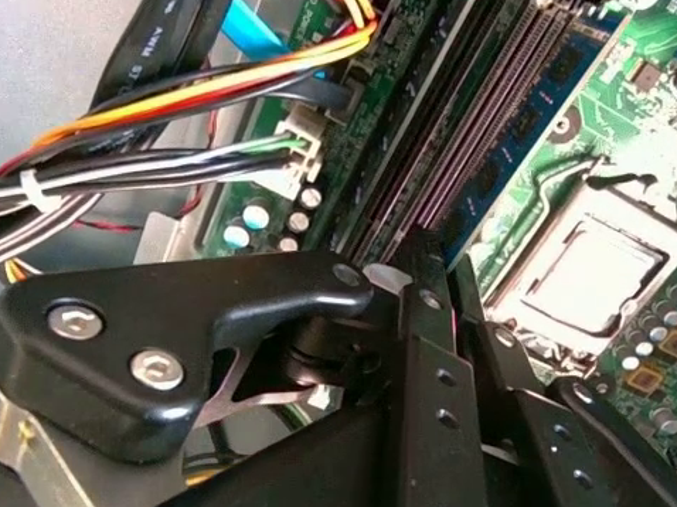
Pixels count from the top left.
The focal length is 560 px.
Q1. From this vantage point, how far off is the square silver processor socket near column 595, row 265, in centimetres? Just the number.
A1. 18.4

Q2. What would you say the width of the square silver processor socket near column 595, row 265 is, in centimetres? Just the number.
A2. 5.5

